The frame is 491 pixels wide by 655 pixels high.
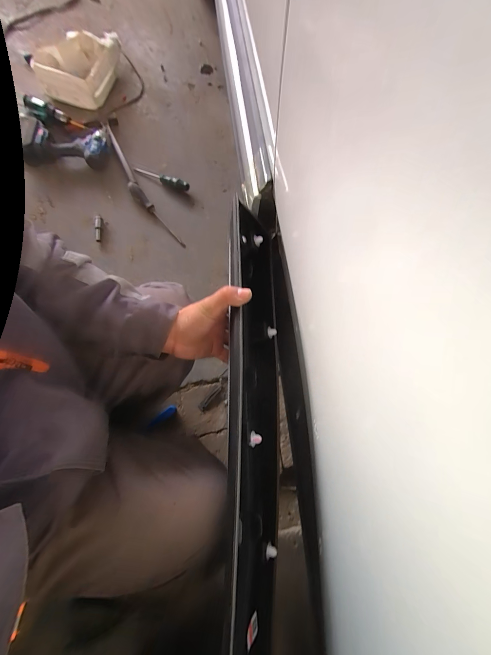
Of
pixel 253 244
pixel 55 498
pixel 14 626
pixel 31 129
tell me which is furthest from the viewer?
pixel 31 129

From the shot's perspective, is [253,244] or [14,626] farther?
[253,244]

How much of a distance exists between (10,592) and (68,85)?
122.5cm

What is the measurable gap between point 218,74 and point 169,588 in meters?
1.570

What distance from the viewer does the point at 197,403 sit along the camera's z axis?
0.712 m

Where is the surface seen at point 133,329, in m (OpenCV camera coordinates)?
(-0.137, 0.002, 0.338)

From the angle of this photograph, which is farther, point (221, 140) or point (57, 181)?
point (221, 140)

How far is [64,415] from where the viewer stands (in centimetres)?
30.5

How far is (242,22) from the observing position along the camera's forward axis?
0.482 m

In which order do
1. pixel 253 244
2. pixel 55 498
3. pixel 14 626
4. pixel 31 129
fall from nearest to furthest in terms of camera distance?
pixel 14 626 < pixel 55 498 < pixel 253 244 < pixel 31 129

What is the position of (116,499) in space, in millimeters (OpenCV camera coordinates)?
(-153, 204, 326)

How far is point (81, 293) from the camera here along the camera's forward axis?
33.6cm

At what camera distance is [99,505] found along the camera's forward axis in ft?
1.061

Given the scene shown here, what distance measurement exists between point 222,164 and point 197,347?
2.624 feet

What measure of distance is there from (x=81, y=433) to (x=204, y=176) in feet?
2.838

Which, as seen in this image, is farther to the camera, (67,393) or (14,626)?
(67,393)

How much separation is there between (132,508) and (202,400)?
0.396 meters

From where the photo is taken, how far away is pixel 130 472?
346 mm

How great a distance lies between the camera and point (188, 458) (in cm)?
37.5

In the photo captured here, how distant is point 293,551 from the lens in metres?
0.632

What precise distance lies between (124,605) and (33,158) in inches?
47.37

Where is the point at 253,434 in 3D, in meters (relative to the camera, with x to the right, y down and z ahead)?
(0.009, 0.123, 0.316)

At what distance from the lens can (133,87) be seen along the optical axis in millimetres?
989
